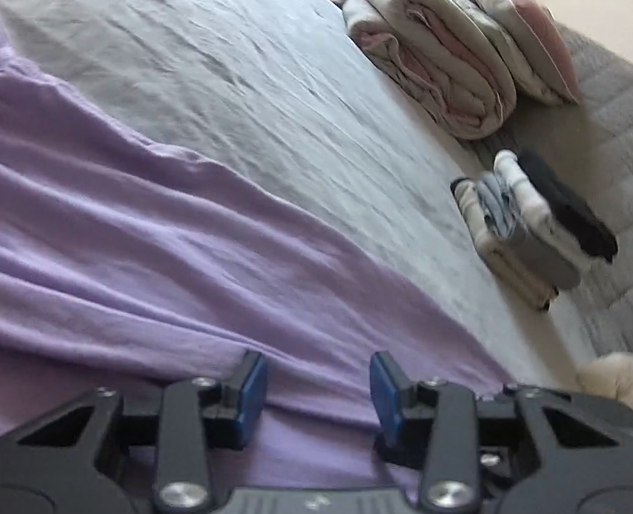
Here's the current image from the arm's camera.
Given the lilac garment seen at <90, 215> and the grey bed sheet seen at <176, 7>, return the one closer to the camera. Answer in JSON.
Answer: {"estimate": "lilac garment"}
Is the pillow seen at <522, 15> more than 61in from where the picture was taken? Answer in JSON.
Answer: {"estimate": false}
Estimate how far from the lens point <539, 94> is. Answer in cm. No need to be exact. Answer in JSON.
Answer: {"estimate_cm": 120}
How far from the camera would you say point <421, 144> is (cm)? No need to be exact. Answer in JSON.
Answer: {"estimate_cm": 75}
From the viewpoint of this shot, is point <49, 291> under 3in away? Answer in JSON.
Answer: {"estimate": false}
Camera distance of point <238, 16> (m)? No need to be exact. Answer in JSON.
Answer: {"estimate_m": 0.46}
